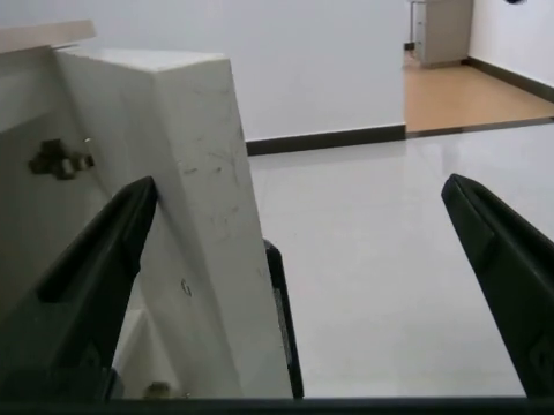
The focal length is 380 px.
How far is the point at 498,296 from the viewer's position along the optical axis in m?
0.10

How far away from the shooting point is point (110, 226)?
0.10 m

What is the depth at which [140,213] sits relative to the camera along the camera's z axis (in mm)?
110

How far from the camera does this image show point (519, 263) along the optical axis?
88mm

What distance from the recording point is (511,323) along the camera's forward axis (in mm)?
91

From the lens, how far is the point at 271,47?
1452mm

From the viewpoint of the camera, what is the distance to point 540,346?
0.262 feet

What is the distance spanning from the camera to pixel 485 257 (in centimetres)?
10.0

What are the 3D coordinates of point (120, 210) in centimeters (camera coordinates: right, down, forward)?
(-4.5, 0.1, 10.8)

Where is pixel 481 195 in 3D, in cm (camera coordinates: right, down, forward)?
(6.1, -0.4, 11.2)

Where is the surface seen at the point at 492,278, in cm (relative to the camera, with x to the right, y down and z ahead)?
(5.6, 1.9, 9.8)

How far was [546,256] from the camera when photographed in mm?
88
